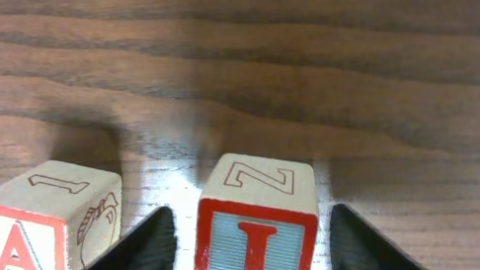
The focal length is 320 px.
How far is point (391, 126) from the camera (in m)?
0.098
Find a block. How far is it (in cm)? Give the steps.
Location: (258, 204)
Edges: (198, 221), (316, 229)
Apparent size = √((316 − 198)² + (229 − 221)²) = 118 px
Actual size ≈ 2.9 cm
Distance = focal length × actual size / apparent size = 320 × 2.9 / 118 = 7.9 cm
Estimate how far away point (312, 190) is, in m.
0.087
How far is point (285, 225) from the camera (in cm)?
7.7
